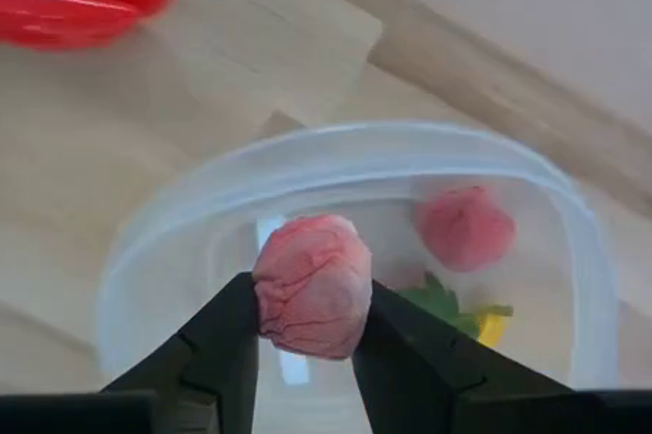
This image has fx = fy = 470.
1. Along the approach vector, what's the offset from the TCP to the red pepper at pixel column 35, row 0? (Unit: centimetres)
About 5.7 cm.
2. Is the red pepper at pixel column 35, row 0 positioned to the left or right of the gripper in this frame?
Left.
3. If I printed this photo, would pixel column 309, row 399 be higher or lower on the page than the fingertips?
Lower.
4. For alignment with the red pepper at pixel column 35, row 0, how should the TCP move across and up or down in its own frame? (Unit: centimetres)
Left by 8.0 cm; up by 6.7 cm.
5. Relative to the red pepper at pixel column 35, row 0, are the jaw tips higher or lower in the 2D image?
Lower.
